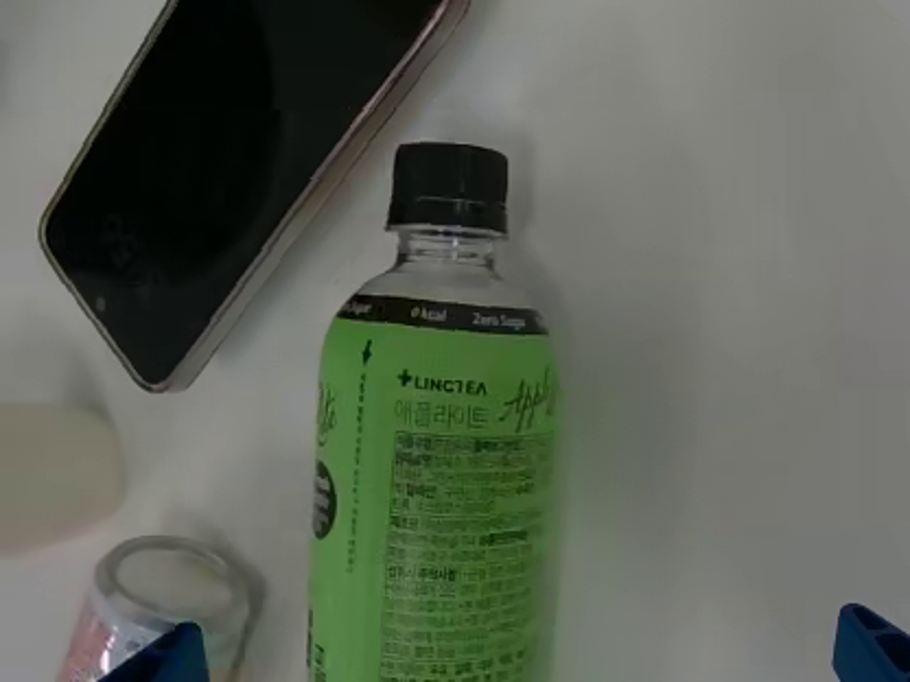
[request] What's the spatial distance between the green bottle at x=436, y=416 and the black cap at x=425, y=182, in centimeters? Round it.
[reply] ~6 centimeters.
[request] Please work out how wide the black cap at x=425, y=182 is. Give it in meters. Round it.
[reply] ~0.03 meters.
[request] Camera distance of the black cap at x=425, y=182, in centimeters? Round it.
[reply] ~21 centimeters.
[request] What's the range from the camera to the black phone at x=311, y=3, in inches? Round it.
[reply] ~9 inches.
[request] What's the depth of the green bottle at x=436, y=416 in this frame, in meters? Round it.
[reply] ~0.20 meters.
